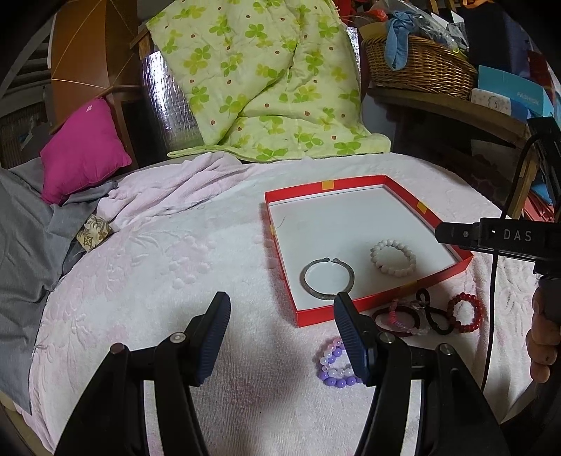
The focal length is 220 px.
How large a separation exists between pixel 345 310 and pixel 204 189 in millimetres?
511

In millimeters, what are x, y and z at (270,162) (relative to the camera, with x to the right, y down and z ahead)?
(-32, -252, 658)

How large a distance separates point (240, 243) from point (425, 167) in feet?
2.00

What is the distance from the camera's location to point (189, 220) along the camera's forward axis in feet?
1.40

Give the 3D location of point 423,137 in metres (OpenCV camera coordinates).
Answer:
(0.758, -0.546, 0.857)

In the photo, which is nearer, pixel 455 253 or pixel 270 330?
pixel 270 330

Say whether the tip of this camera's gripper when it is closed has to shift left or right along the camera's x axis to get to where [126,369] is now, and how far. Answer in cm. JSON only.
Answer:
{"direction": "left", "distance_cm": 5.7}

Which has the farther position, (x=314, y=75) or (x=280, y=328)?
(x=314, y=75)

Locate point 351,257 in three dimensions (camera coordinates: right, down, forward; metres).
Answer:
(0.096, 0.022, 0.279)

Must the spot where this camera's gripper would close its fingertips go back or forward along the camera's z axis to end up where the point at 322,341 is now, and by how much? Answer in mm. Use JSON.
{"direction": "forward", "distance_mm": 71}

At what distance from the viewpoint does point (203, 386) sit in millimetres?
171

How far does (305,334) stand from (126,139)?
3.103 ft

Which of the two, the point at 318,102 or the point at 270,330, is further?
the point at 318,102

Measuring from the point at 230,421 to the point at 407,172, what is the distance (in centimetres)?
65.8

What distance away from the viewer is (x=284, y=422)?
14.0cm

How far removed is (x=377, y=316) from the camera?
0.681ft

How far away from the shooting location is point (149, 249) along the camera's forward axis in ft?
1.19

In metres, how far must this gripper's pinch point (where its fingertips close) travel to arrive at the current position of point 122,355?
0.10

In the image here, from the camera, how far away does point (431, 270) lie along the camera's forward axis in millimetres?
241

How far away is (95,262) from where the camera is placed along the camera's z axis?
0.36m

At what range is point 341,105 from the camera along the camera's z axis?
75.7 centimetres

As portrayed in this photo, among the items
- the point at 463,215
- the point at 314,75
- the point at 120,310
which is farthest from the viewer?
the point at 314,75

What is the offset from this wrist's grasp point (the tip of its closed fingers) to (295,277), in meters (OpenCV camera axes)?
(0.019, 0.011, 0.136)

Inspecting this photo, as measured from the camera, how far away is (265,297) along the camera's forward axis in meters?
0.26

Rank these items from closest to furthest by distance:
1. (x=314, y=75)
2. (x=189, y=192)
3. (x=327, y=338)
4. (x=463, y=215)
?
(x=327, y=338) < (x=463, y=215) < (x=189, y=192) < (x=314, y=75)

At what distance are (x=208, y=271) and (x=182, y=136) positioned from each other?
846 mm

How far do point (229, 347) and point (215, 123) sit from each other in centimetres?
82.7
